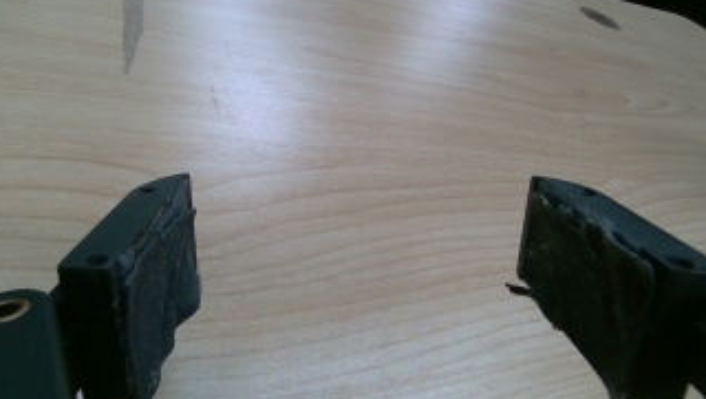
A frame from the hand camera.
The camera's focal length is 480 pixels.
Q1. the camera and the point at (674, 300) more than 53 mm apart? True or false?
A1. True

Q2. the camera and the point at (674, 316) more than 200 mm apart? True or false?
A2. False

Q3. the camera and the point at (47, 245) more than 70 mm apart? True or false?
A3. True

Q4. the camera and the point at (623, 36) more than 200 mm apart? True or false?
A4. True

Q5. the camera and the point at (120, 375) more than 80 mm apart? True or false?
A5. False

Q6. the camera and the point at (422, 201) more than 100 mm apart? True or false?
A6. True

